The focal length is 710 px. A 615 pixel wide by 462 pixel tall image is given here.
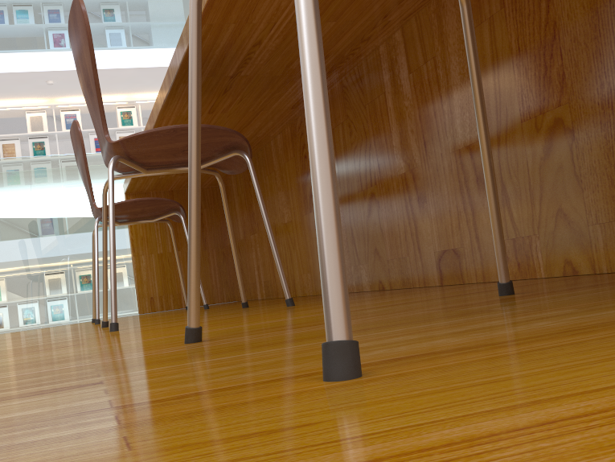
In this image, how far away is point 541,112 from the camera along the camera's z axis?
1.14 metres

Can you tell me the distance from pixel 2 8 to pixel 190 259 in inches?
327

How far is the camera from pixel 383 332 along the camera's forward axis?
531 millimetres

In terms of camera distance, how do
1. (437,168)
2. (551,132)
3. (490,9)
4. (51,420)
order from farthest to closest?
(437,168), (490,9), (551,132), (51,420)

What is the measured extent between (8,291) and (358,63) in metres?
2.05

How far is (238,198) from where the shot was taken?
10.1 feet

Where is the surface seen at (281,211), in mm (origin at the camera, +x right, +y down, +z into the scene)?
(-91, -69, 2503)

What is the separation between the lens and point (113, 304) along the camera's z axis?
136cm

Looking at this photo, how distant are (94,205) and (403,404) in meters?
2.32

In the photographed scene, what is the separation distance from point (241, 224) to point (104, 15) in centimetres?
609

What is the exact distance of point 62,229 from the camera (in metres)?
3.18

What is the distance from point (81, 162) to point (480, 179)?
1.54 metres

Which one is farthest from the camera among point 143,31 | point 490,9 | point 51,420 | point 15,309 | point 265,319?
point 143,31

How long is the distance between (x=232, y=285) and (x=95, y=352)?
2624 millimetres

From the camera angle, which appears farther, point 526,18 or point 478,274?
point 478,274

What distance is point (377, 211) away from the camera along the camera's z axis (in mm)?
1756

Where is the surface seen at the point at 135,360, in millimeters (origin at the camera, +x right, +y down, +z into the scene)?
(-137, 103, 561)

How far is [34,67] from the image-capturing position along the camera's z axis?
783 cm

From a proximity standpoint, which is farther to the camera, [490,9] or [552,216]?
[490,9]

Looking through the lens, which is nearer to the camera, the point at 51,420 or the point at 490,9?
the point at 51,420

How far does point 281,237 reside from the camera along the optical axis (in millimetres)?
2537

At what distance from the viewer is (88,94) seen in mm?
1554

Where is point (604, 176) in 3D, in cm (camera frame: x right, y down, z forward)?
(42, -8, 103)
